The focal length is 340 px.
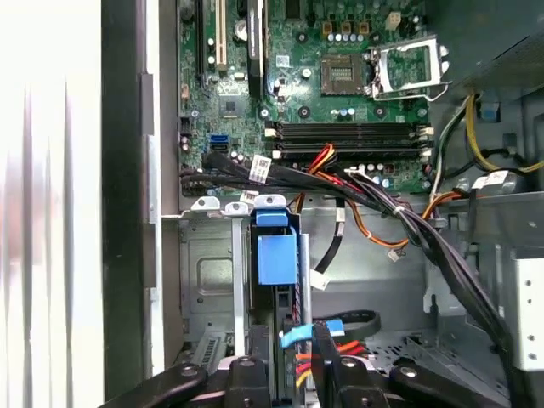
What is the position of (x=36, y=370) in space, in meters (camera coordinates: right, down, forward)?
(-0.226, 0.158, 0.323)

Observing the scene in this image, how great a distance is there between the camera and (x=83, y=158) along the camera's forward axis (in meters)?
0.331

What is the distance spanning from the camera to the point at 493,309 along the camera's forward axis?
219 millimetres

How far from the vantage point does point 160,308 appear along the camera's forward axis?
16.8cm

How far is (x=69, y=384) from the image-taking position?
32.4cm

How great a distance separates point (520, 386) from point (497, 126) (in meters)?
0.258

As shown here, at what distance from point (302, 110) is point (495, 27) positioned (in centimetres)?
16.4

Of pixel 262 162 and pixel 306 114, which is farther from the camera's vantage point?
pixel 306 114

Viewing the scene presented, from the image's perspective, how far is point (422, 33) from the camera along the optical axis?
336 millimetres

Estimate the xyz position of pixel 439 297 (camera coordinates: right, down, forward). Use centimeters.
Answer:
(14.3, 7.6, 28.5)

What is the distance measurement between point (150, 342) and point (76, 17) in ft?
1.115

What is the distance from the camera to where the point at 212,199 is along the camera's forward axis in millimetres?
180

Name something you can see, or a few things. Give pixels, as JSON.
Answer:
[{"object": "blue-tipped disk wire connector", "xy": [299, 334]}]

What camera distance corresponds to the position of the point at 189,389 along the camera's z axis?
9.6cm

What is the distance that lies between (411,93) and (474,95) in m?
0.061

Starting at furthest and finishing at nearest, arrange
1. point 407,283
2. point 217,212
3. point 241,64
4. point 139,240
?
point 407,283 > point 241,64 > point 217,212 > point 139,240

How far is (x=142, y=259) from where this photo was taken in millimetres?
163

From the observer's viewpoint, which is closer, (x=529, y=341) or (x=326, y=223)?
(x=529, y=341)
